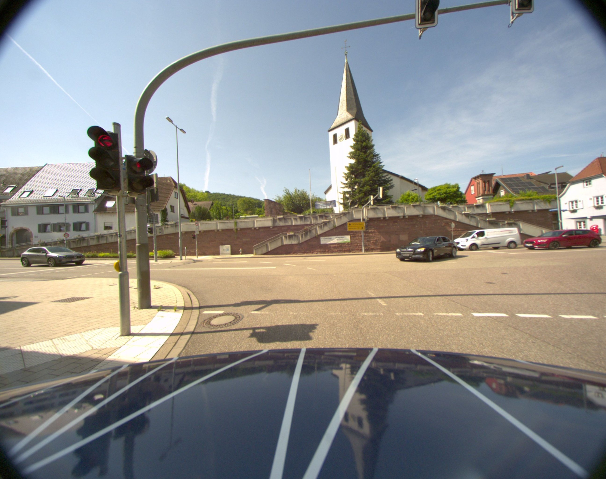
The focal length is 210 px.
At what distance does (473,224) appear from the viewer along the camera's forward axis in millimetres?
23983

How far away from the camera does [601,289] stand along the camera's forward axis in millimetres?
6019

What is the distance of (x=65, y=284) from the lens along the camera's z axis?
9.48 meters

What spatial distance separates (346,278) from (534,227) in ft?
91.5

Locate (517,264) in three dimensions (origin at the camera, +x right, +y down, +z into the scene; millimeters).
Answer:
(10822, 1151, 10780)

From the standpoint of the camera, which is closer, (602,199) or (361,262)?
(361,262)

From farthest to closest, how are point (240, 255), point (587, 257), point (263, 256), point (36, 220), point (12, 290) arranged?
point (36, 220) → point (240, 255) → point (263, 256) → point (587, 257) → point (12, 290)

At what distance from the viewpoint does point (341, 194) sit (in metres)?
33.1

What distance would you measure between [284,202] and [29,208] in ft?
134

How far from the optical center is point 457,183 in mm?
29190

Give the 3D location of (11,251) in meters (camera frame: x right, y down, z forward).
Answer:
(-40.09, 1.27, 29.17)

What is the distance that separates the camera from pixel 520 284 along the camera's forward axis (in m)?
6.90

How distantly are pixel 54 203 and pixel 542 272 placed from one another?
54.6 meters

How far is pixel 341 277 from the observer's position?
30.6ft

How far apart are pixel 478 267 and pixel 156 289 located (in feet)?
46.2

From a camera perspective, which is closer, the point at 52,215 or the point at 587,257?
the point at 587,257

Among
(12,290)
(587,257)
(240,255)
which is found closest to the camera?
(12,290)

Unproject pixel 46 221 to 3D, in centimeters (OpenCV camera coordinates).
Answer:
(-4028, -320, 3322)

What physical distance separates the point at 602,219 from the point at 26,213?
81.7 metres

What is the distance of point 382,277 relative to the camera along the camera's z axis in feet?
29.0

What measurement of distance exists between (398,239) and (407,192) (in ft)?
58.4

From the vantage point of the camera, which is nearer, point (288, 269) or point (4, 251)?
point (288, 269)

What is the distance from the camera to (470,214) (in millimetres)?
24065
